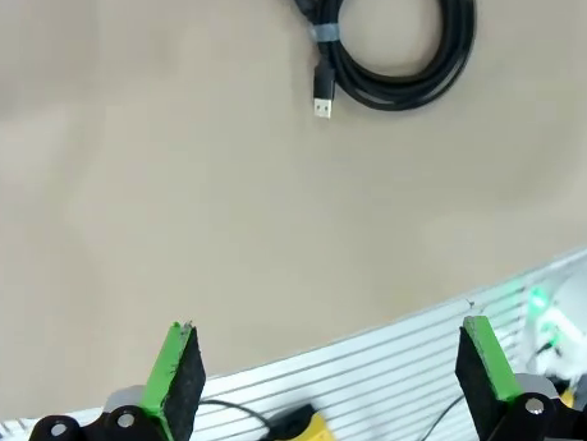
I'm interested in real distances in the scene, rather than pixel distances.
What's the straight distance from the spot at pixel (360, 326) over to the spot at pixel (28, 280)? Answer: 28.0 cm.
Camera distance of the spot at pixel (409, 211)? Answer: 37.1 cm.
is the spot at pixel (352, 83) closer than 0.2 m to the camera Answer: No.
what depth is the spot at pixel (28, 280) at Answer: 30.5 cm.
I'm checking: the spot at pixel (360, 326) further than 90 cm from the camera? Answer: No.
